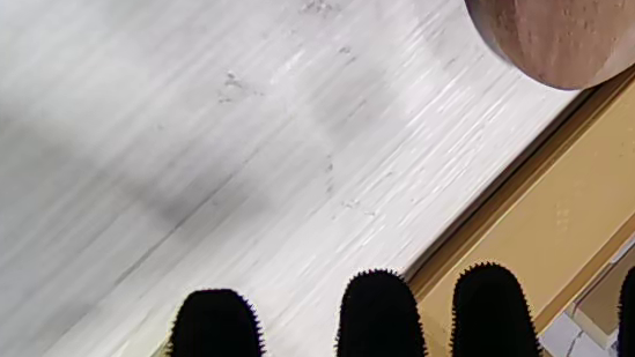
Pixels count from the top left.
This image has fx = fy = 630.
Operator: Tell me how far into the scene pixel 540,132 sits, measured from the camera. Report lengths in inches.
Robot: Maybe 9.3 in.
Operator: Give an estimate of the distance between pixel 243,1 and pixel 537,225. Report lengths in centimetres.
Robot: Straight line: 22.7 cm.
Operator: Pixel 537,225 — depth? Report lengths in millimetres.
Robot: The camera is 303 mm from pixel 537,225.
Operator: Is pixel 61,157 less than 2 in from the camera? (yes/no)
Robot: No
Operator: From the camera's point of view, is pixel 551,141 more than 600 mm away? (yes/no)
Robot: No
